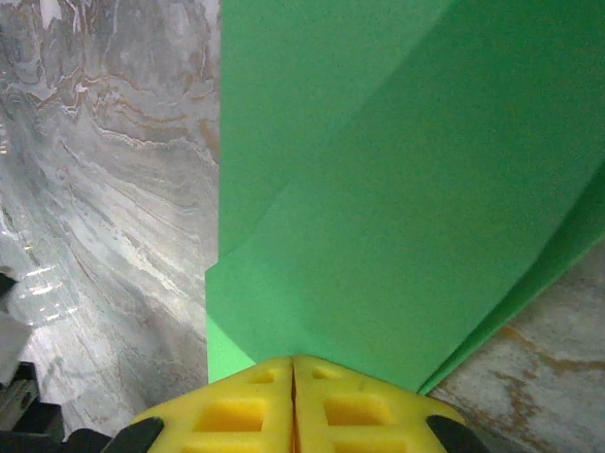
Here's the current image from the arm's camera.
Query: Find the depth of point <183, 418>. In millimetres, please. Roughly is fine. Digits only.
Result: 64
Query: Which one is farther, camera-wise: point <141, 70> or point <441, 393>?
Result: point <141, 70>
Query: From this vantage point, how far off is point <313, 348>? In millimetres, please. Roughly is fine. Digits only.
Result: 88
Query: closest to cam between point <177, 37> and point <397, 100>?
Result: point <397, 100>
